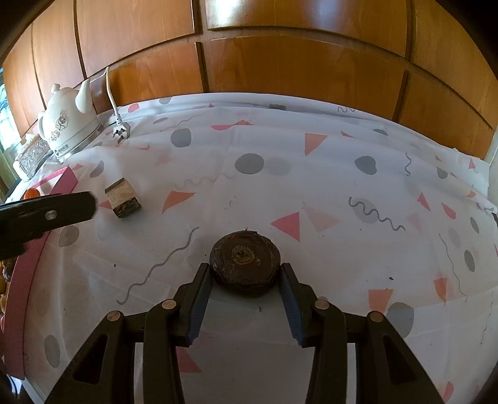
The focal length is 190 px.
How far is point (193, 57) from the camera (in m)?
0.260
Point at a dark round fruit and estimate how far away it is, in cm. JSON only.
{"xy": [244, 260], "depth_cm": 10.7}
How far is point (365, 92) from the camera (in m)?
0.239
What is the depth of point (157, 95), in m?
0.332
